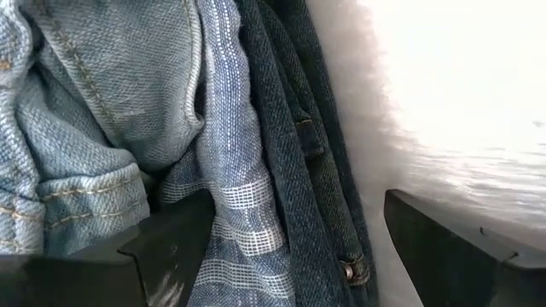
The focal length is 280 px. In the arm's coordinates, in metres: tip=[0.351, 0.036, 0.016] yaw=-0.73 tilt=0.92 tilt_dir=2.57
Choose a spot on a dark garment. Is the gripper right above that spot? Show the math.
Dark garment: pixel (328, 259)
Where the gripper would land: (301, 201)
Offset right in the picture: about 0.020 m
Offset up in the picture: about -0.012 m
Picture right, in the arm's axes = (cos(yaw), sin(yaw)) = (cos(-0.73), sin(-0.73)) = (0.745, -0.667)
Picture up, in the arm's axes = (-sin(yaw), cos(yaw)) = (0.667, 0.745)
Move = offset right * picture right + offset up * picture up = 0.020 * (0.745, -0.667) + (-0.012) * (0.667, 0.745) = (0.007, -0.022) m
New position = tip + move = (0.351, 0.036) + (0.007, -0.022) = (0.358, 0.014) m
Length of the move = sqrt(0.007^2 + (-0.022)^2) = 0.023 m
Lined up (within 0.02 m)? 0.023 >= 0.02, so no
